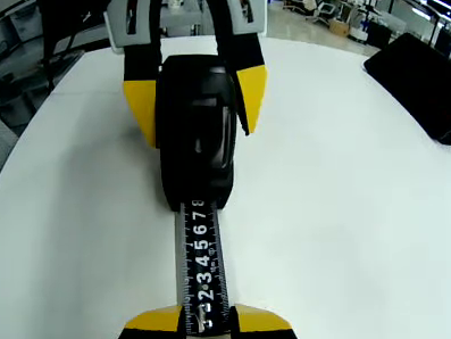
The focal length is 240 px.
Grasp planning: width of the tape measure at pixel (206, 302)? Use mm. No need to be exact.
approximately 24 mm
Depth of the tape measure at pixel (206, 302) from the viewer? Use mm. No need to be exact.
approximately 119 mm
